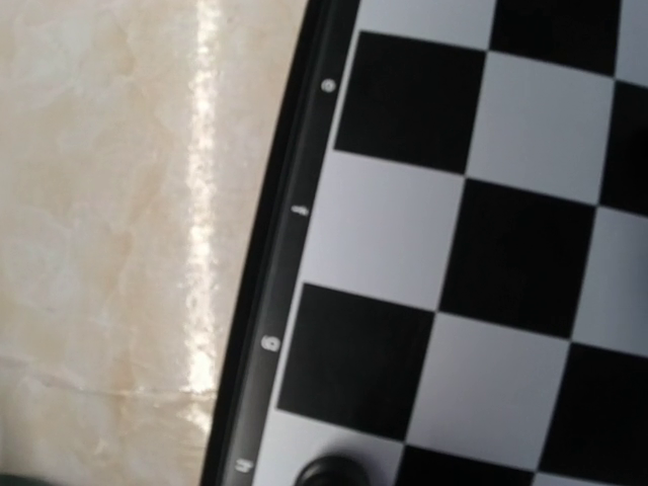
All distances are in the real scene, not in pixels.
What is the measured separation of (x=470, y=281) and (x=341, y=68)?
0.06 meters

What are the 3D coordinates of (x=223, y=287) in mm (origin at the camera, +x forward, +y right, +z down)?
(141, -26, 12)

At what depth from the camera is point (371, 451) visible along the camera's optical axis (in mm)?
115

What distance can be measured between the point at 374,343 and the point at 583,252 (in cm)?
5.2

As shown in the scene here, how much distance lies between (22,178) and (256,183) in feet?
0.27

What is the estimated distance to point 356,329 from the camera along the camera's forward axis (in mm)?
117

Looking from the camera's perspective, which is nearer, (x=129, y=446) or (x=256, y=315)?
(x=256, y=315)

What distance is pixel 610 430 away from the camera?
0.11m

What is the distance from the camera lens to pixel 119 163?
148mm

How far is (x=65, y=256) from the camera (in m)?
0.15

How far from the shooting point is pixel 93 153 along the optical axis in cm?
15.0

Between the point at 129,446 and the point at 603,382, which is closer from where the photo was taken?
the point at 603,382

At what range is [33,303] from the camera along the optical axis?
0.495 feet

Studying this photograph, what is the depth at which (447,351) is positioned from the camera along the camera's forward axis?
0.11 m

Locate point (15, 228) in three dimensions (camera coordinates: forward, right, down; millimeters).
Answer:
(154, -99, -5)

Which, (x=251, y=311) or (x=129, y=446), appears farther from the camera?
(x=129, y=446)

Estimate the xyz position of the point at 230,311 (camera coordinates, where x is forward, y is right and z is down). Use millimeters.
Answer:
(140, -24, 19)

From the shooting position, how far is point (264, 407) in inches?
4.72

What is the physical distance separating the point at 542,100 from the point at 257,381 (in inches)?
3.72

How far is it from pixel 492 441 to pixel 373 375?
32mm
